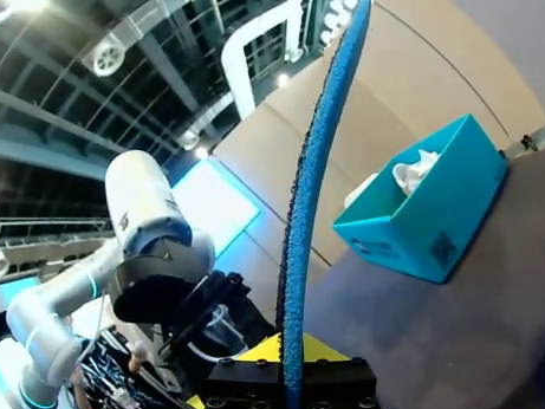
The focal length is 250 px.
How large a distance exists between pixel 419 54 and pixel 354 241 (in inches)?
74.14

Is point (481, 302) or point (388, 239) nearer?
point (481, 302)

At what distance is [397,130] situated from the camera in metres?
2.042

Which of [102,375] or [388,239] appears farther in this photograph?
[102,375]

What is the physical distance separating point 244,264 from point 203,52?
4.259 meters

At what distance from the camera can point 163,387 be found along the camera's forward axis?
5.871 ft

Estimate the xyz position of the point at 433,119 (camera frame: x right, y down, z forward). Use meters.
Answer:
(1.401, -0.824, 1.815)

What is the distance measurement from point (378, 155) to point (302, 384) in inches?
87.81

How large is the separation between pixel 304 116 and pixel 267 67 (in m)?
4.254

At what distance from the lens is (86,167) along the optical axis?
374.5 cm

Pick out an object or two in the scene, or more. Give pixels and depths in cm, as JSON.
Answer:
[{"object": "insole", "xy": [318, 154], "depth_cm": 7.3}]

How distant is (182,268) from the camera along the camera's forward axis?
0.728 feet

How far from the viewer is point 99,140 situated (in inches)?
153.05

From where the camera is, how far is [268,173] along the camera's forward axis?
207.8 cm

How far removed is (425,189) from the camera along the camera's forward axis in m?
0.318

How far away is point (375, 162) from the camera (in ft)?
6.672

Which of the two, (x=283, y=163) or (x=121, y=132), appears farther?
(x=121, y=132)

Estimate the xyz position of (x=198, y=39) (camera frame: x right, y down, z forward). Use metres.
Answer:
(-1.416, -3.105, 3.742)
